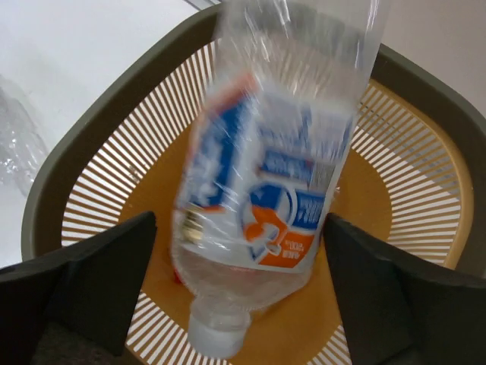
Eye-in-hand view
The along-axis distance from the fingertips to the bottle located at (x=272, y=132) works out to 1.1 cm.
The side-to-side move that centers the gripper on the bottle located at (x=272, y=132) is 1.5 cm to the right.
